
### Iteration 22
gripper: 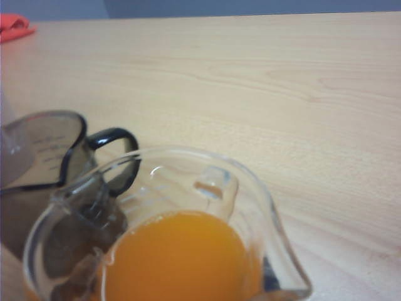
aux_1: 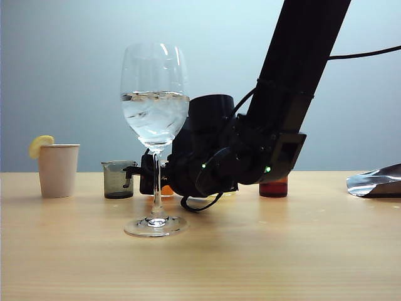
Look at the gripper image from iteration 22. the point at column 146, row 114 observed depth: 24.9 cm

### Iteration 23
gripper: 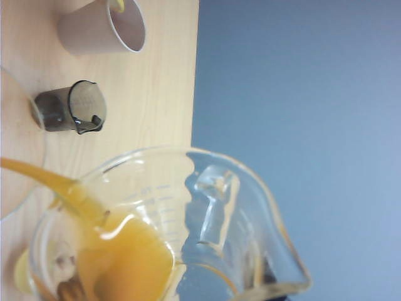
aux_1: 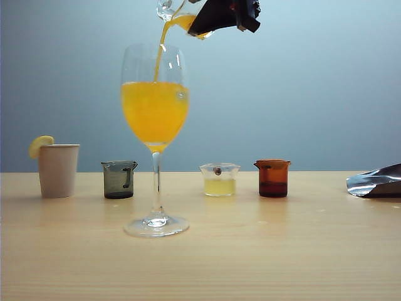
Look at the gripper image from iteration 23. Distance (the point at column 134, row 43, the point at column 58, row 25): 9.6 cm
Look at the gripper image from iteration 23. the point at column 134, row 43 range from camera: 38.8 cm
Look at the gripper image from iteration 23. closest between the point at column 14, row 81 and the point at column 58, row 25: the point at column 14, row 81
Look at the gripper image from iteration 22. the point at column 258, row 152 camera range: 18.4 cm
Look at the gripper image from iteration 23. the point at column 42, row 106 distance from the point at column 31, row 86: 3.1 cm
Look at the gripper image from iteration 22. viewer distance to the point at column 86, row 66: 38.2 cm
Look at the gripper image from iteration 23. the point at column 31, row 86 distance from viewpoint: 33.3 cm
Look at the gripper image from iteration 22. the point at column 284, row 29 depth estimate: 36.3 cm
